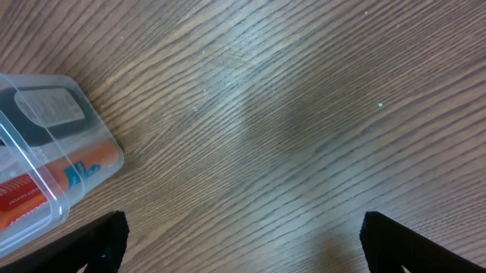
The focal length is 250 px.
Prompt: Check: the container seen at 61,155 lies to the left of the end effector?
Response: Yes.

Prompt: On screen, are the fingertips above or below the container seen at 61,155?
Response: In the photo, the fingertips are below the container seen at 61,155.

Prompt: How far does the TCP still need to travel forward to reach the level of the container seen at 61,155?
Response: That'd be 4.1 in.

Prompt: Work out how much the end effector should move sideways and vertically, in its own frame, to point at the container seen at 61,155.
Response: Go 5.8 in to the left and 1.1 in down.

